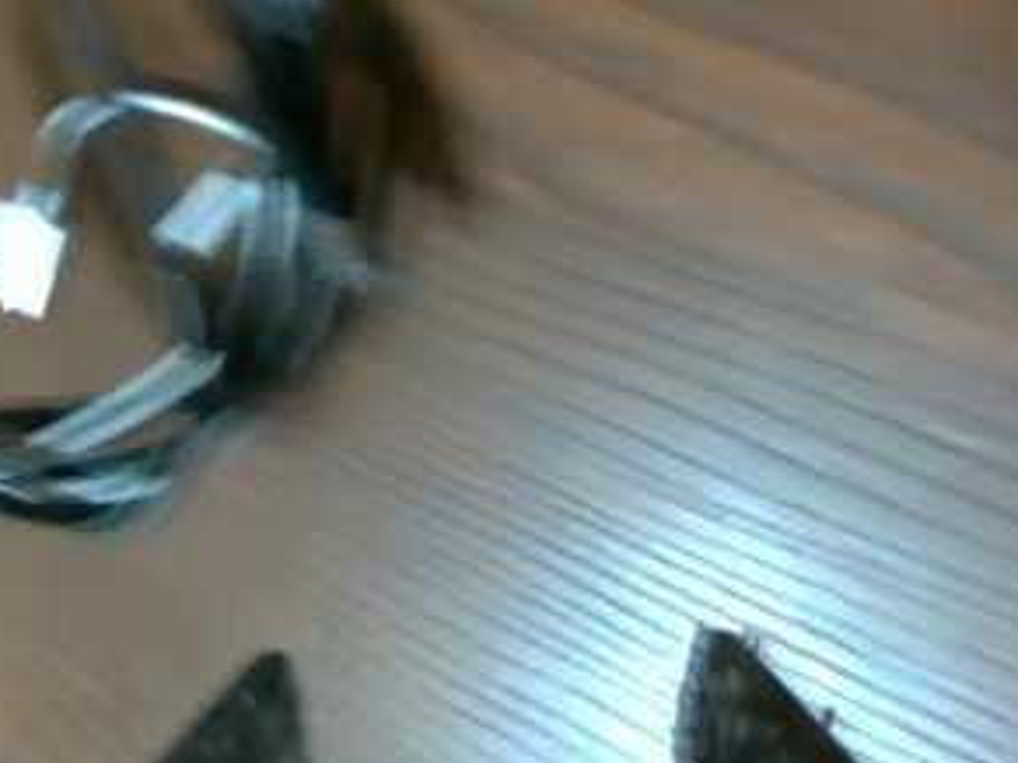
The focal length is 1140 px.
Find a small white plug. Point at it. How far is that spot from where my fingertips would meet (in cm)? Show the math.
Where the fingertips would meet: pixel (466, 762), depth ~ 9.5 cm
Small white plug: pixel (26, 243), depth ~ 27.5 cm
Ahead = object depth - fingertip depth = 27.5 - 9.5 = 18.0 cm
Right of the fingertips ~ -10.7 cm
Down from the fingertips ~ -5.9 cm
Distance = sqrt(ahead**2 + right**2 + down**2) = sqrt(18.0**2 + (-10.7)**2 + (-5.9)**2) = 21.8 cm
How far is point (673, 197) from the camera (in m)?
0.183
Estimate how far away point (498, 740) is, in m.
0.214
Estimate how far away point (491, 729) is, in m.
0.215
